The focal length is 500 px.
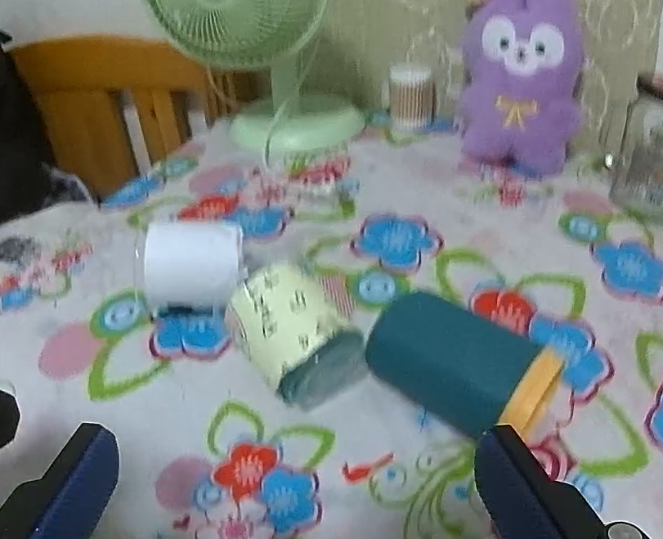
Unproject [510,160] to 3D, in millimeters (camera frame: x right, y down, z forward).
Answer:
(204, -124, 538)

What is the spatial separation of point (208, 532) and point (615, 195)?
0.488m

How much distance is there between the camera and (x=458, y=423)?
265 millimetres

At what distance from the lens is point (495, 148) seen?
52.7cm

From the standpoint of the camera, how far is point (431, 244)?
0.430 m

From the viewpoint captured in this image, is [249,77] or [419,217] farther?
[249,77]

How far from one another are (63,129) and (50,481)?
3.471 ft

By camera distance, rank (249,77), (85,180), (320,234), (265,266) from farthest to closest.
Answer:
(85,180)
(249,77)
(320,234)
(265,266)

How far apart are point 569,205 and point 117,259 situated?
0.448 meters

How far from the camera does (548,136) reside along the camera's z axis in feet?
1.621

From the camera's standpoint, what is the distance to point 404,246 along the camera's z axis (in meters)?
0.427

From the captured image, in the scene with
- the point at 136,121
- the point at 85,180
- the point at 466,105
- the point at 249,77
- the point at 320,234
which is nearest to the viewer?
the point at 320,234

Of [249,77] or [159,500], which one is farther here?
[249,77]

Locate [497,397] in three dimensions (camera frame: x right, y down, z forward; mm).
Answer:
(86, 65, 243)

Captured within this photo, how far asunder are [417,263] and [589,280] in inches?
5.86

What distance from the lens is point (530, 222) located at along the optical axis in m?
0.454

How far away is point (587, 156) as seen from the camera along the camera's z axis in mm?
565

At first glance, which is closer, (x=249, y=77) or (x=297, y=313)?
(x=297, y=313)

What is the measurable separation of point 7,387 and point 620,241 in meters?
0.544

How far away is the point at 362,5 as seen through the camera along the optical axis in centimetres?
59.9

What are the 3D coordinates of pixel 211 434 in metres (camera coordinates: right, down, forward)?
(-0.072, 0.100, 0.288)

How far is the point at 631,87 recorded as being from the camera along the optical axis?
505 mm

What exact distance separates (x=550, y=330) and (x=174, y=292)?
0.272m
